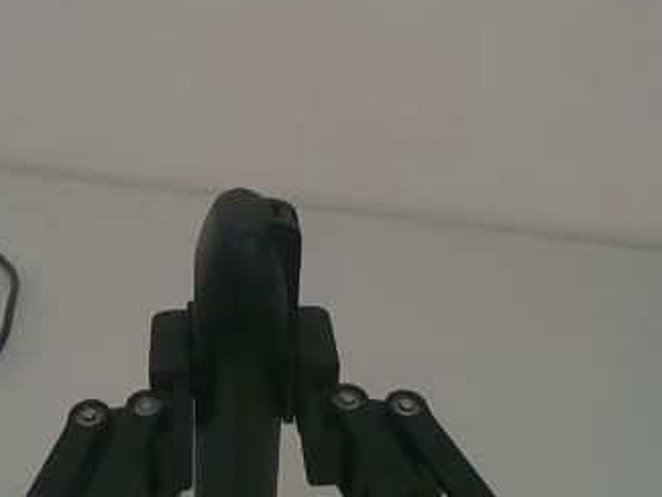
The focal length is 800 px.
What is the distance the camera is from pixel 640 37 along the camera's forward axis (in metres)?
0.484

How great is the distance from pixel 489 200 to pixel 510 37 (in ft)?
0.360

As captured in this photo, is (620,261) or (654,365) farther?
(620,261)

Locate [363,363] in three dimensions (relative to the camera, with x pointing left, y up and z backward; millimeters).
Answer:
(-14, -53, -382)

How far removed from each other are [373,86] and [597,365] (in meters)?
0.219

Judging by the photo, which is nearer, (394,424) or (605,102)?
(394,424)

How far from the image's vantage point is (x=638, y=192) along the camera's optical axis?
0.534 meters

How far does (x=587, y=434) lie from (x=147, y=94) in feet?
1.118

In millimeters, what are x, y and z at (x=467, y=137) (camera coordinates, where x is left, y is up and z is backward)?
(-86, 72, -529)

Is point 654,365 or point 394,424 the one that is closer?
point 394,424

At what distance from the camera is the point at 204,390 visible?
16.1 cm

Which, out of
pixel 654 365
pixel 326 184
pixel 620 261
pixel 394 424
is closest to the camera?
pixel 394 424

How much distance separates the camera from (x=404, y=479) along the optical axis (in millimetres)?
139

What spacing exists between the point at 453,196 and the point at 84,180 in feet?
0.816

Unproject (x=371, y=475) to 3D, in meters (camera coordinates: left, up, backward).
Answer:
(-0.006, -0.038, -0.139)

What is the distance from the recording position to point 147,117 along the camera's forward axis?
539 millimetres

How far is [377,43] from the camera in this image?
498mm

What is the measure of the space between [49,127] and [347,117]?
211 mm

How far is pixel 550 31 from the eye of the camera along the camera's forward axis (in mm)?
486

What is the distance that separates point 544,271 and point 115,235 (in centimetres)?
24.5

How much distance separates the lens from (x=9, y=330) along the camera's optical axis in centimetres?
38.6

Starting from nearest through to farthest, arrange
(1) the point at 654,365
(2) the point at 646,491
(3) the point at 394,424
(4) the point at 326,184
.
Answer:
(3) the point at 394,424 → (2) the point at 646,491 → (1) the point at 654,365 → (4) the point at 326,184

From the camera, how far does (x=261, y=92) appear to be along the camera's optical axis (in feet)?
1.715
